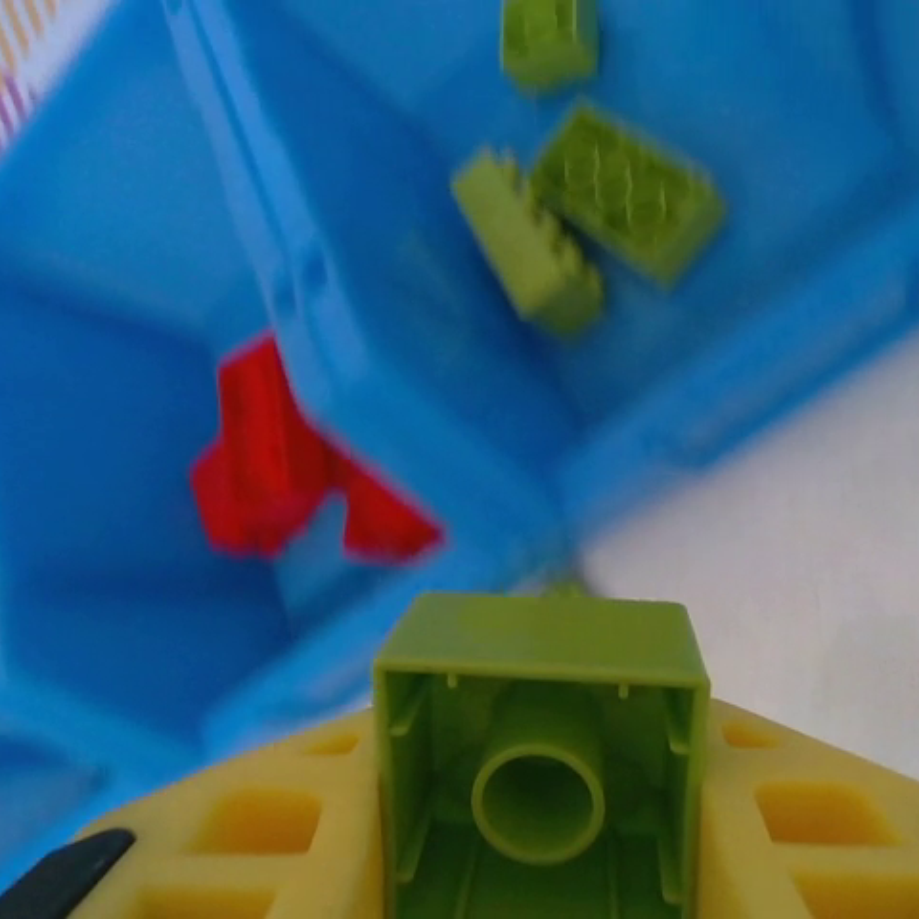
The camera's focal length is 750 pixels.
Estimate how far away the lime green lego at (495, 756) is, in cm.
6.9
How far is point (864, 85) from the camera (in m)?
0.216
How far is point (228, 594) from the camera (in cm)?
29.4
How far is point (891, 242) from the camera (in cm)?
16.3
